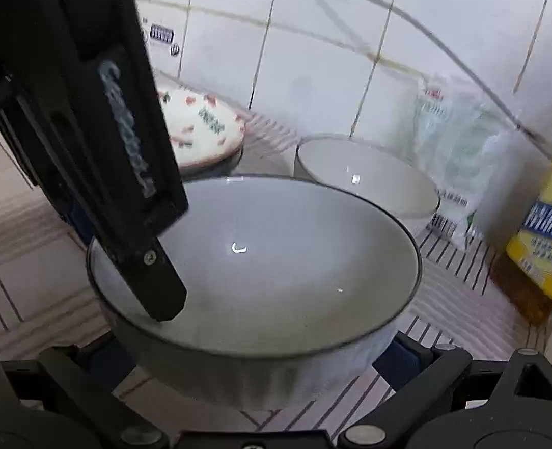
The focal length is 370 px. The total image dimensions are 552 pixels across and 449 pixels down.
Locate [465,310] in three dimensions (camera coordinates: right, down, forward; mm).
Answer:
(151, 66, 270)

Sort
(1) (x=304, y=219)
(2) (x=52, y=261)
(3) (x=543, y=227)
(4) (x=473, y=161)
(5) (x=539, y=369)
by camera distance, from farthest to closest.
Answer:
1. (4) (x=473, y=161)
2. (3) (x=543, y=227)
3. (2) (x=52, y=261)
4. (1) (x=304, y=219)
5. (5) (x=539, y=369)

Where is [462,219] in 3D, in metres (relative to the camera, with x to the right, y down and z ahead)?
(0.175, -0.006, 0.327)

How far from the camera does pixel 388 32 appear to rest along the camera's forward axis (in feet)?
1.161

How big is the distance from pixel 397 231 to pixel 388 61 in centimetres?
30.4

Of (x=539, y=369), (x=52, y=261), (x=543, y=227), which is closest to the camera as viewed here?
(x=539, y=369)

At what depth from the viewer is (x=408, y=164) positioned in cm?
32.0

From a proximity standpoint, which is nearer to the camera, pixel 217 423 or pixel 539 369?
pixel 539 369

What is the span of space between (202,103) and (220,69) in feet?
0.551

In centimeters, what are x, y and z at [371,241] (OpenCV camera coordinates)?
(3.6, 0.6, 14.1)

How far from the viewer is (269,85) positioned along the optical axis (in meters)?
0.471

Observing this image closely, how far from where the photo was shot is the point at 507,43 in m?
0.283

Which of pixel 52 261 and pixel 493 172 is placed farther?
pixel 493 172

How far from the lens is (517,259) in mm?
287

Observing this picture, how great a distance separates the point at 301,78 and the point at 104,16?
1.361 ft

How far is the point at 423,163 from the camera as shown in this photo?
0.329 metres

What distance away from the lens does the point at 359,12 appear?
362 mm

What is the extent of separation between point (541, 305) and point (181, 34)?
1.896 ft

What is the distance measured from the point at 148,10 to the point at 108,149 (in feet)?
1.998

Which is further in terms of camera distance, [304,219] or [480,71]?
[480,71]

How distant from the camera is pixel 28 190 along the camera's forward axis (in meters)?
0.265

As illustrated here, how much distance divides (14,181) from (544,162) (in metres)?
0.489

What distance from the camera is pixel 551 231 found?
25.5 cm
